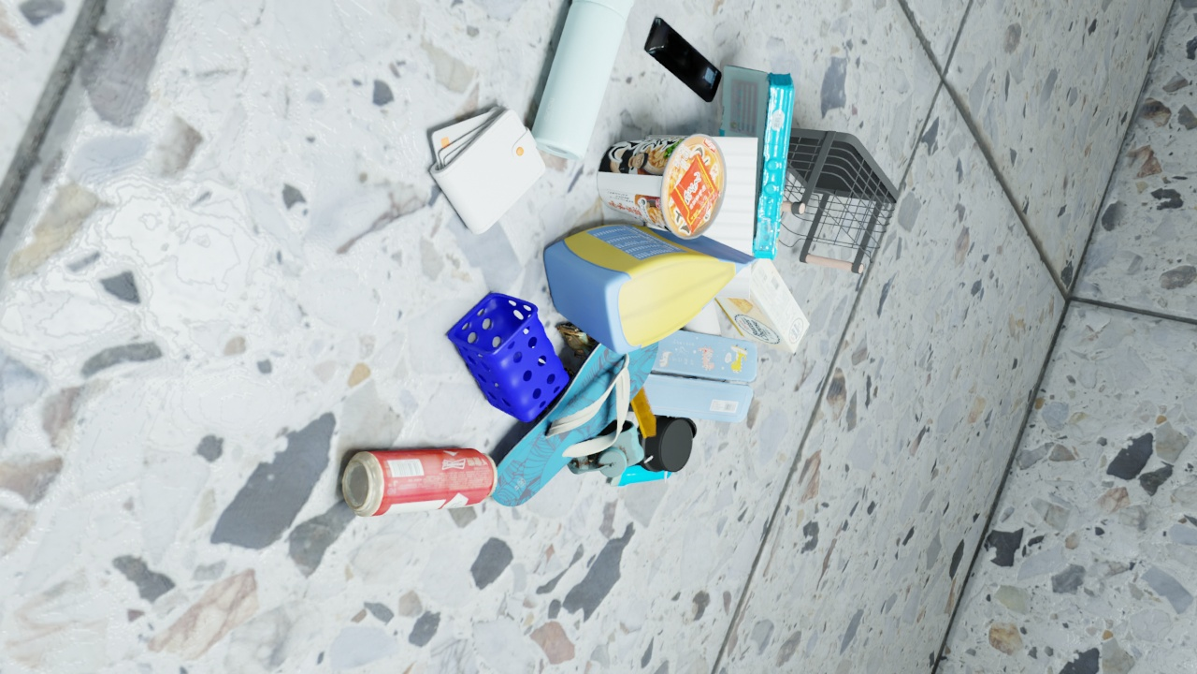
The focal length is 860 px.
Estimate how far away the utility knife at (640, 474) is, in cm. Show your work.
Edge pixels: (610, 482), (671, 472)
Real span parallel to the image plane: about 9.2 cm
Apparent span = sqrt((671 - 610)^2 + (482 - 472)^2) = 62 px
Depth = focal length * real span / apparent span = 860 * 9.2 / 62 = 127.6 cm
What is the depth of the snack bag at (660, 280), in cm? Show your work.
Edge pixels: (563, 316), (743, 253)
Real span parallel to the image plane: about 22.8 cm
Apparent span = sqrt((743 - 563)^2 + (316 - 253)^2) = 191 px
Depth = focal length * real span / apparent span = 860 * 22.8 / 191 = 102.7 cm
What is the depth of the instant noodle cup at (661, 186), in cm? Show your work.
Edge pixels: (598, 184), (725, 184)
Real span parallel to the image plane: about 15.5 cm
Apparent span = 725 - 598 = 127 px
Depth = focal length * real span / apparent span = 860 * 15.5 / 127 = 105.0 cm
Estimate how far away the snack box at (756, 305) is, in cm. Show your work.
Edge pixels: (738, 272), (795, 352)
Real span parallel to the image plane: about 14.6 cm
Apparent span = sqrt((795 - 738)^2 + (352 - 272)^2) = 98 px
Depth = focal length * real span / apparent span = 860 * 14.6 / 98 = 128.1 cm
